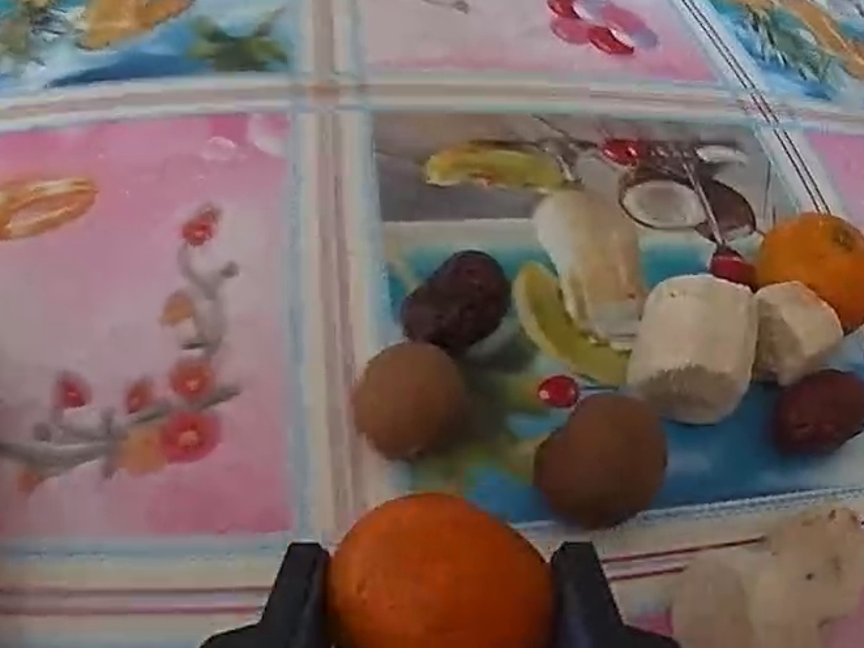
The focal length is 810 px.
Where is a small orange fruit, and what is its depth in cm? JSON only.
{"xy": [440, 600], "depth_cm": 9.9}
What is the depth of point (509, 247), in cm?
19.3
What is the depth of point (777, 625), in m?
0.118
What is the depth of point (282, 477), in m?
0.151
